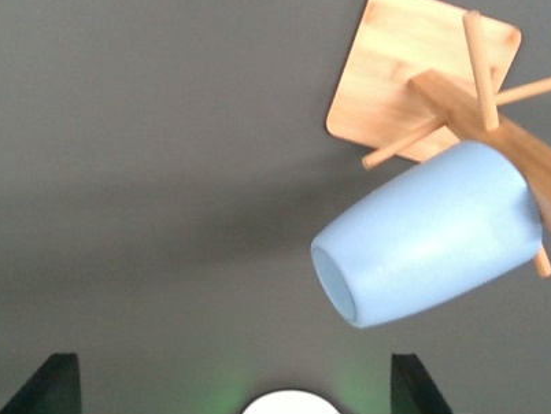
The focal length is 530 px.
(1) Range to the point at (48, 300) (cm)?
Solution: 66.6 cm
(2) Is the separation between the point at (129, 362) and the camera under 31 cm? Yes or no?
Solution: No
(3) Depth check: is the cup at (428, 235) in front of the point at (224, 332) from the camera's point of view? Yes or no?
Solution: Yes
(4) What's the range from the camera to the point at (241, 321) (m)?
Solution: 0.668 m
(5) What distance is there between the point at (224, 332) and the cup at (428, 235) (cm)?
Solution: 45.5 cm
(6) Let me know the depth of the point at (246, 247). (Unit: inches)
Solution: 24.8 in
